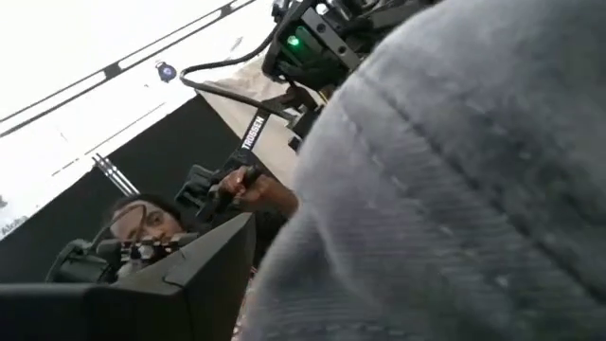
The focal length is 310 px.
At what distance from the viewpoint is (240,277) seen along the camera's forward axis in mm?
88

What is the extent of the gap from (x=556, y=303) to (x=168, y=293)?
2.74 inches

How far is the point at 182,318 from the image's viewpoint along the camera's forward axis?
0.188ft

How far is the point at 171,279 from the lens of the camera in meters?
0.061

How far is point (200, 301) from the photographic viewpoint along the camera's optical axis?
2.53 inches

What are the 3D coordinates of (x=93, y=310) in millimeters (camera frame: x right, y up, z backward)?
(-26, -17, -37)

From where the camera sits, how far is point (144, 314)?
0.152ft

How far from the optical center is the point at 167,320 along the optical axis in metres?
0.052

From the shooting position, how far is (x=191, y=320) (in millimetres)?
61

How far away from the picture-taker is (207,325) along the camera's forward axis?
68mm

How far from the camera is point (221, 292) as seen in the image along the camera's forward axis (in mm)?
75

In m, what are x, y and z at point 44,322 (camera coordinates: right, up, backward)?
(-0.030, -0.017, -0.035)

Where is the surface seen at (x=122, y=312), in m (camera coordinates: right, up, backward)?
(-0.025, -0.019, -0.042)
